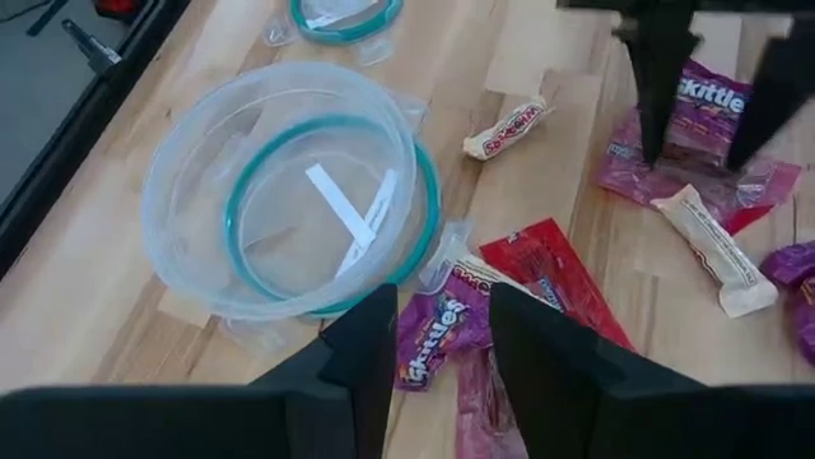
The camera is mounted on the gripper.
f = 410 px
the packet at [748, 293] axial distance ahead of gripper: 129 mm
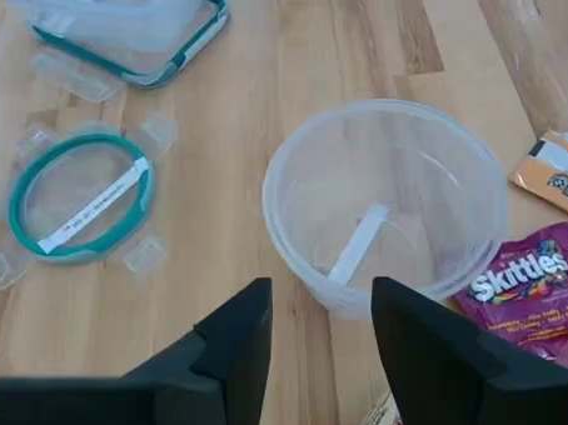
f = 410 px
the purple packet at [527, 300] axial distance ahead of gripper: 109 mm
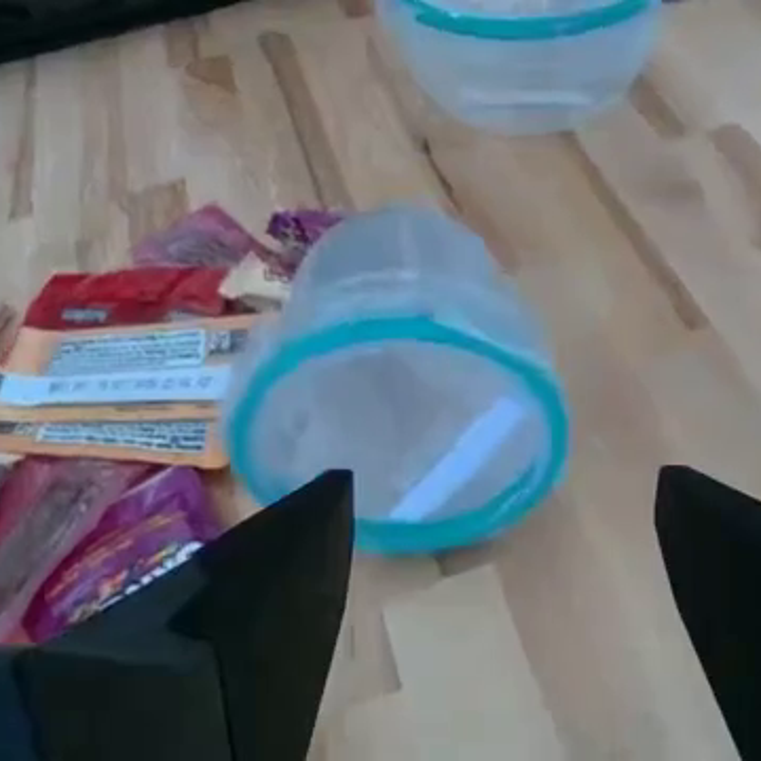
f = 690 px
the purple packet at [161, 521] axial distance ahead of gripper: 136 mm
